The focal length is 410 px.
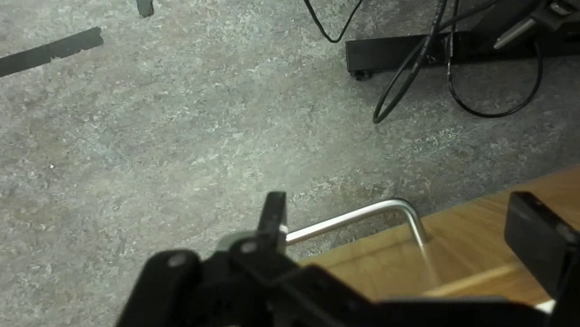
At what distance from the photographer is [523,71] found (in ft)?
2.992

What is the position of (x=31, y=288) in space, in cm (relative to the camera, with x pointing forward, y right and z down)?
(111.0, -66.5, 32.0)

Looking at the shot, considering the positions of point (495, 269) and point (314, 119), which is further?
point (314, 119)

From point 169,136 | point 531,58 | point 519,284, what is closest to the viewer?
point 519,284

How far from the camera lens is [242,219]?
1.020 m

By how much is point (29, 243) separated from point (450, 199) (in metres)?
1.069

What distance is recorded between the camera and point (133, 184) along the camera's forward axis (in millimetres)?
1066

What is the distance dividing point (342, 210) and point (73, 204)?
2.256ft

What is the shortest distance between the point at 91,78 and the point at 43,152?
22.9 centimetres

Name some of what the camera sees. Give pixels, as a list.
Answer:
- silver bar handle (347,216)

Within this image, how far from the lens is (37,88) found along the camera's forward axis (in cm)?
110.6

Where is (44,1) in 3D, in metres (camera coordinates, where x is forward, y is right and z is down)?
(1.101, -0.638, -0.423)

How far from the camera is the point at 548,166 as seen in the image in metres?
0.912

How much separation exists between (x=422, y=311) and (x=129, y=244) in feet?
3.542

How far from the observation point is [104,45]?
3.535 feet

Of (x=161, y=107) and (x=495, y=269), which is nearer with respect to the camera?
(x=495, y=269)

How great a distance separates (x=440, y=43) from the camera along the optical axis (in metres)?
0.894

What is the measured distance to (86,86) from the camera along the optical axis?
108.6 cm
